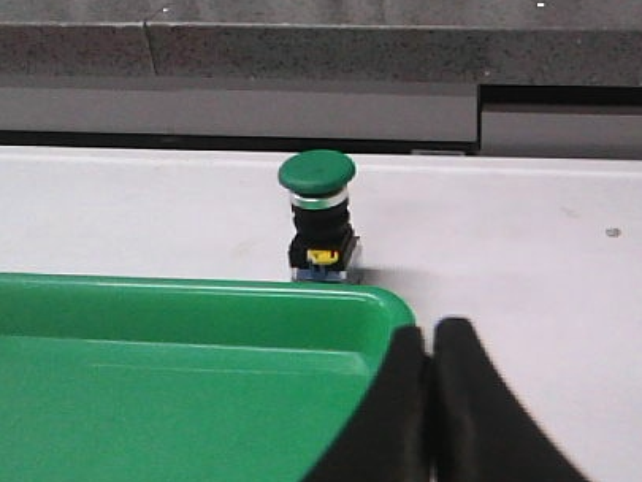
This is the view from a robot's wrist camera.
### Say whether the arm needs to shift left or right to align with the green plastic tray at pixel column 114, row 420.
left

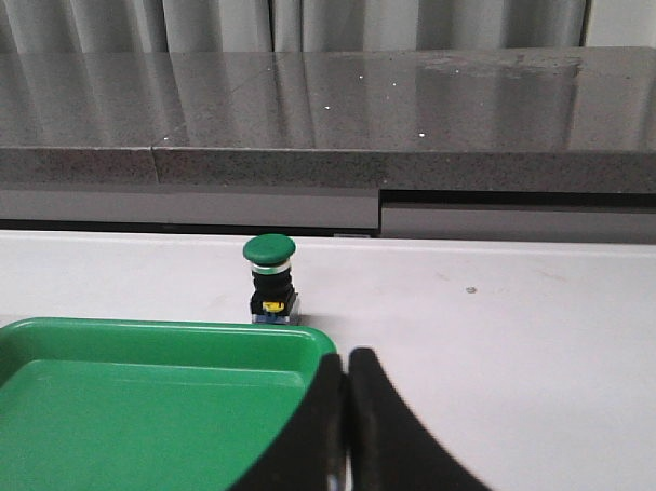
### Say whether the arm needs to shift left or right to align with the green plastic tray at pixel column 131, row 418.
left

